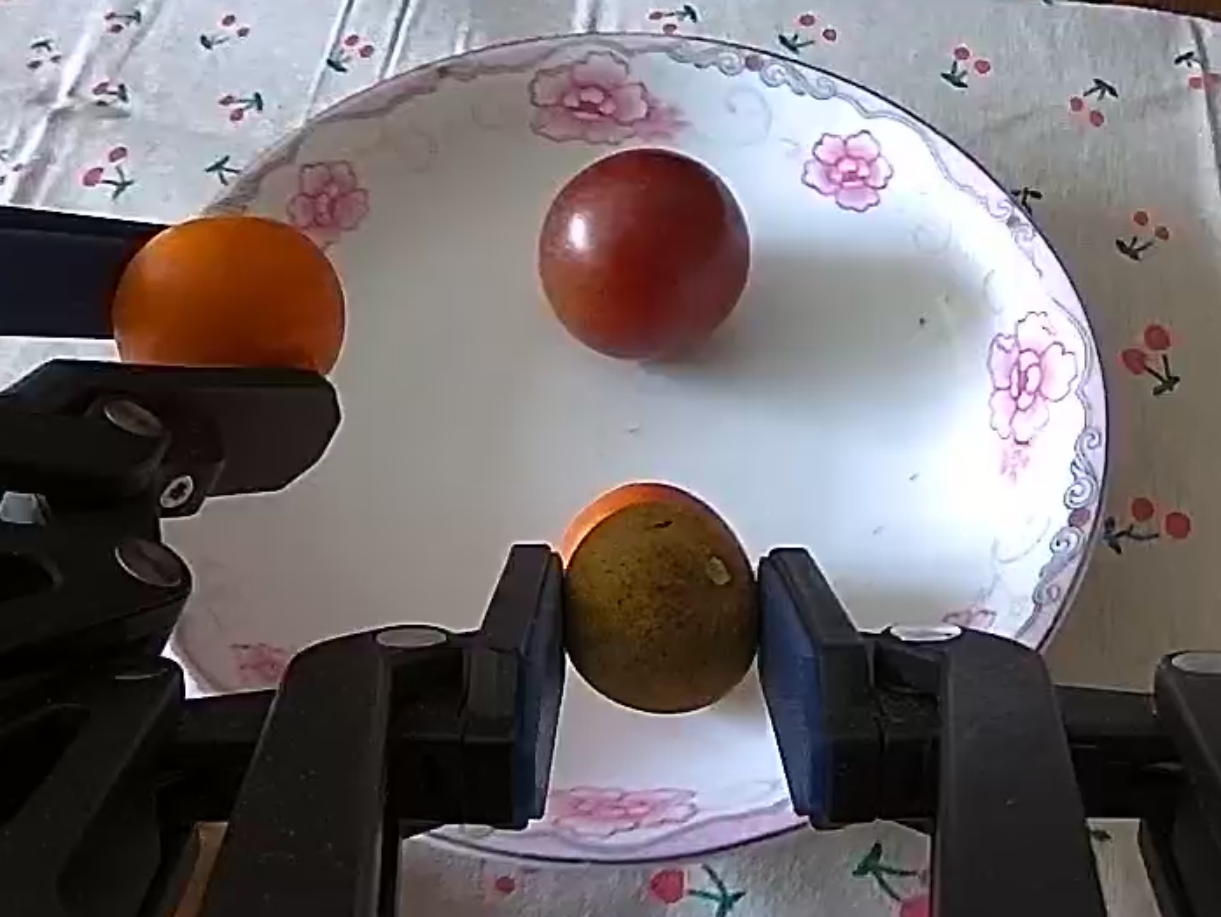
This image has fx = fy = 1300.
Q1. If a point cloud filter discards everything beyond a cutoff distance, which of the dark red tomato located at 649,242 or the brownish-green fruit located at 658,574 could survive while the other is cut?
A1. the brownish-green fruit

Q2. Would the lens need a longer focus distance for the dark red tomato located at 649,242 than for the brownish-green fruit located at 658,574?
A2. yes

